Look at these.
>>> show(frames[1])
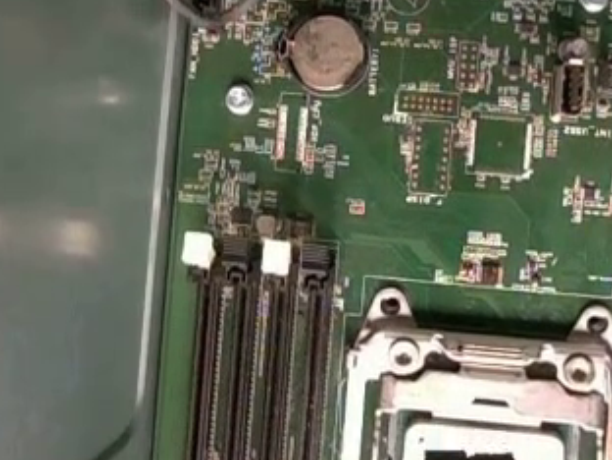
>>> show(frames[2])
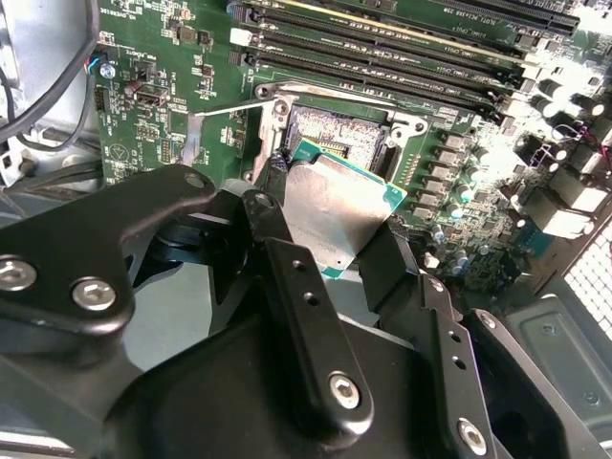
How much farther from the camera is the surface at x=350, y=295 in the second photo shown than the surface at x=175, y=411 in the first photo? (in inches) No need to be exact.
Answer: 2 in
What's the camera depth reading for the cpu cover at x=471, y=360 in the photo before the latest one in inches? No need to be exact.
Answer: 8 in
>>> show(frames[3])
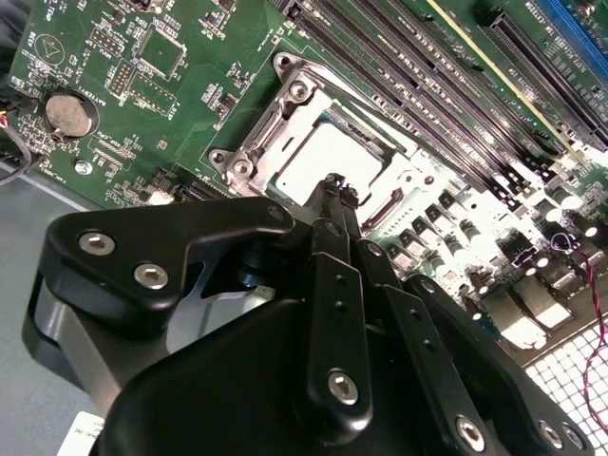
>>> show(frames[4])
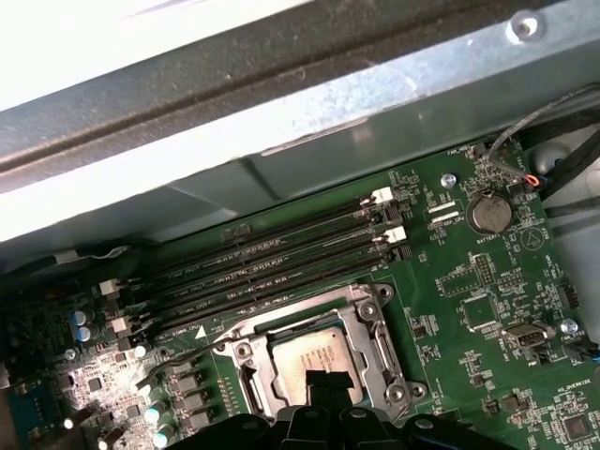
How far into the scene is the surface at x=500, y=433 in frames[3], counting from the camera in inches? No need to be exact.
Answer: 3 in
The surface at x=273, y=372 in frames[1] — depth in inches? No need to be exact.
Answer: 9 in
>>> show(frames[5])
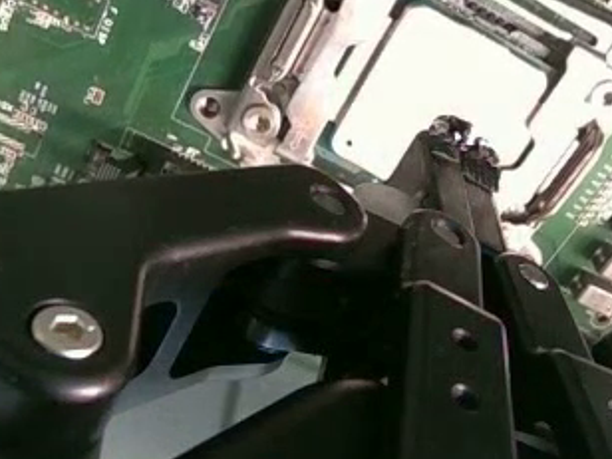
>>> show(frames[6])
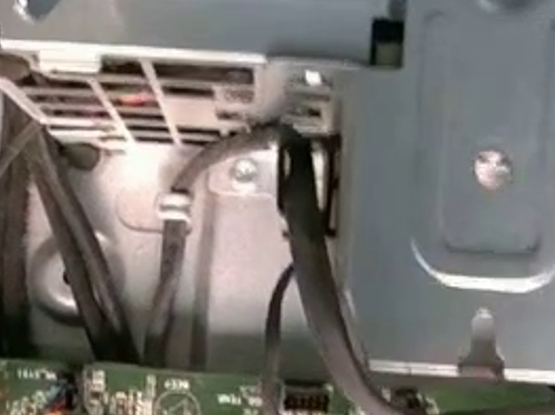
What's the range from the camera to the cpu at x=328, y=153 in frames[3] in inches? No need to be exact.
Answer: 7 in
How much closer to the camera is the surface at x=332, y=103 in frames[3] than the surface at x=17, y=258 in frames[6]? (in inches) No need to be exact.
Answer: 3 in
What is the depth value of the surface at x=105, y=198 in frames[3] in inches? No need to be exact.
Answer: 8 in
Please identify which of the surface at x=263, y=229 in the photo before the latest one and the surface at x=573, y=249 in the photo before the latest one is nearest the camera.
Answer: The surface at x=263, y=229 in the photo before the latest one
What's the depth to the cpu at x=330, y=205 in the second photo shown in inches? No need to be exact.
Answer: 5 in
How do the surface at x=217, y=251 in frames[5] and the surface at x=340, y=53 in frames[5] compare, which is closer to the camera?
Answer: The surface at x=217, y=251 in frames[5]
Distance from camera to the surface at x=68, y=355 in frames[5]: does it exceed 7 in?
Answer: Nope
